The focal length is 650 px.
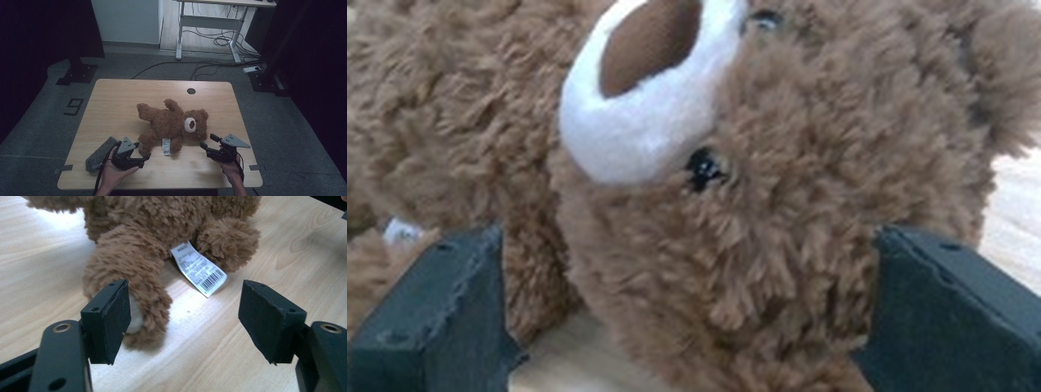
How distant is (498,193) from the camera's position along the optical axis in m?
0.211

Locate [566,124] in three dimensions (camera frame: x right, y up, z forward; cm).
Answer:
(-3.3, 1.9, 16.9)

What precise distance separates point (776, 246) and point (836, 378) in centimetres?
3.5

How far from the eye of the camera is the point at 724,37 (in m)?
0.162

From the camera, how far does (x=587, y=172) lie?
0.170 m

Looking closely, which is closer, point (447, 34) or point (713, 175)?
point (713, 175)

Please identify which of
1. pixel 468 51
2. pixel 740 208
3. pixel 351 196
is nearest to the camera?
pixel 740 208

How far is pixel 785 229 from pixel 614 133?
0.156ft

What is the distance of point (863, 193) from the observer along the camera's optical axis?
157 mm

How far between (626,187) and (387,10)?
0.113 meters

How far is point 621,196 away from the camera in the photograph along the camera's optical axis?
16.7 centimetres

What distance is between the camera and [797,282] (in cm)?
15.5

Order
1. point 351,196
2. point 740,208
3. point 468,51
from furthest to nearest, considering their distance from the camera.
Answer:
point 351,196
point 468,51
point 740,208

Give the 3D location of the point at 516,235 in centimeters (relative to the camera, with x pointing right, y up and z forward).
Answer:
(-6.0, -1.3, 21.3)

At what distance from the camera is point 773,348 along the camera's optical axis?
6.29 inches

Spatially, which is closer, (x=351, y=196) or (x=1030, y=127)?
(x=1030, y=127)

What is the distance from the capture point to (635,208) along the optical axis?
0.543ft

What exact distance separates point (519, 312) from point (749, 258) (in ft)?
0.299

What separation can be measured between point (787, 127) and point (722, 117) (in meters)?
0.016

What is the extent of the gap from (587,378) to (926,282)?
0.499ft

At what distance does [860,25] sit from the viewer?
16.7 cm

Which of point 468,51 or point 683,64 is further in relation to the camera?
point 468,51

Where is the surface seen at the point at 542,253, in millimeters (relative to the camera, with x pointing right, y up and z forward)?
(-51, -19, 215)
